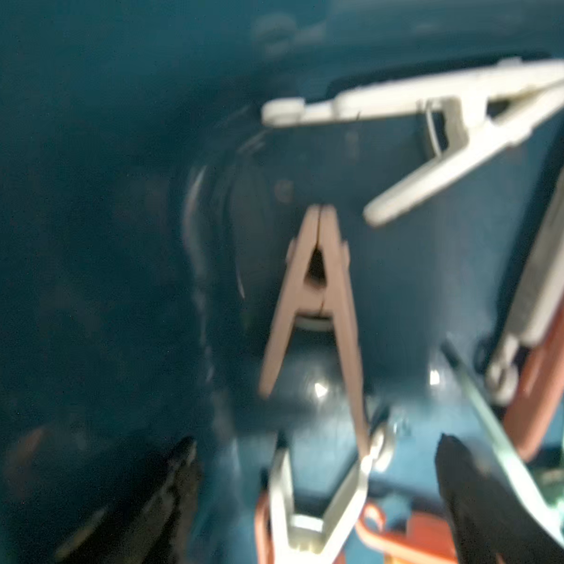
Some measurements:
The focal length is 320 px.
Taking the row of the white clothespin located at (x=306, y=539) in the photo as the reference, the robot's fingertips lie above it.
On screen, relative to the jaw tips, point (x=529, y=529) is lower.
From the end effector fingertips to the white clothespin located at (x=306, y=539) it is 5 centimetres.
